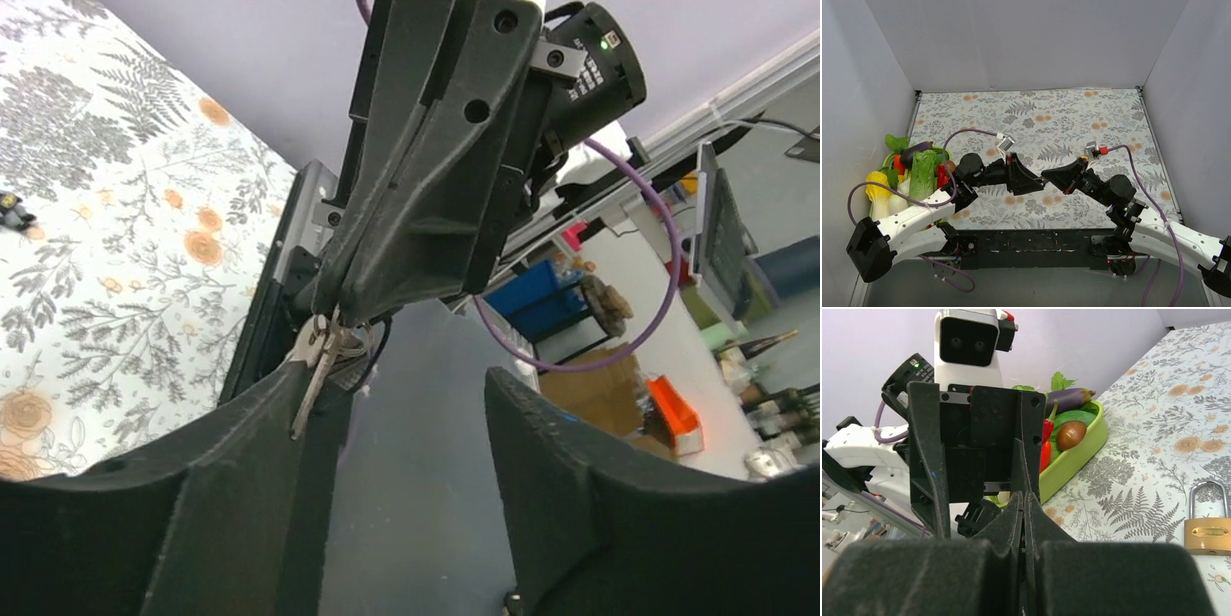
Which has the larger distance to the camera, the key seen at (317, 377) or the spot at pixel (507, 179)?
spot at pixel (507, 179)
Which has the larger distance to the camera, the spot at pixel (52, 166) or the spot at pixel (231, 533)?
spot at pixel (52, 166)
Which has the larger distance to the camera, the spot at pixel (221, 517) or the spot at pixel (747, 380)?
spot at pixel (747, 380)
Which has the larger distance to the camera, the spot at pixel (536, 508) or the spot at pixel (33, 403)?
spot at pixel (33, 403)
Q: distance between the spot at pixel (536, 508) and the key seen at (317, 377) (centimetres)? Round it. Number only.
7
